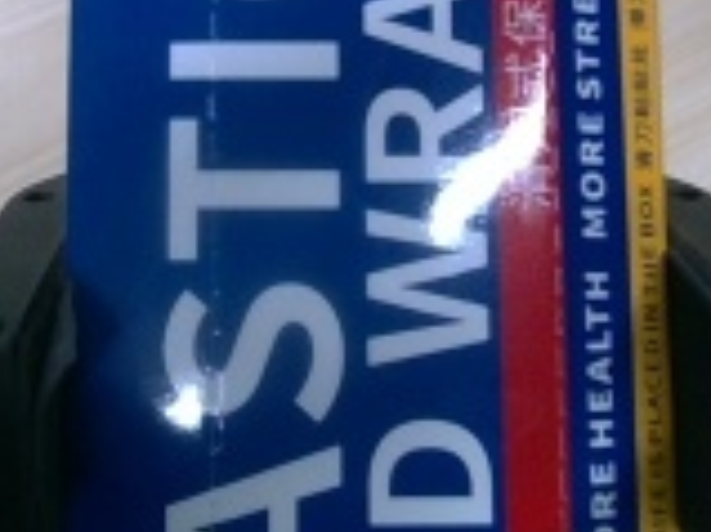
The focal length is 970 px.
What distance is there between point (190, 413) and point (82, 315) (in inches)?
0.49

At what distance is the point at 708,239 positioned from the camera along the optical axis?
0.296 feet

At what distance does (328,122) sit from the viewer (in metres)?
0.085

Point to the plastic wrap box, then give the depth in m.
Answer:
(351, 198), 0.085 m

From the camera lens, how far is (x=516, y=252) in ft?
0.285

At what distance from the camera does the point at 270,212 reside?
0.084 metres

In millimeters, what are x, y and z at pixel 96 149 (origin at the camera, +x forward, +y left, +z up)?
(83, 23, 10)

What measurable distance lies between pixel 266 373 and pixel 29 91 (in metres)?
0.240

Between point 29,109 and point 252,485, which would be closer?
point 252,485

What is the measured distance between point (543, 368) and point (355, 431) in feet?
0.056

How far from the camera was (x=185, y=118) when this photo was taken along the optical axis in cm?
8.4

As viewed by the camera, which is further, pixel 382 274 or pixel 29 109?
pixel 29 109

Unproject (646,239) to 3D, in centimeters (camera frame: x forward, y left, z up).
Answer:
(8.9, -2.5, 0.3)

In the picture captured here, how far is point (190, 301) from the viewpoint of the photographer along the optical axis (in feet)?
0.273

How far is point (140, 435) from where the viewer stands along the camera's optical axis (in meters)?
0.083

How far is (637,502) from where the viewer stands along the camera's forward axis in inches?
3.45

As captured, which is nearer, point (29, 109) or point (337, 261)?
point (337, 261)
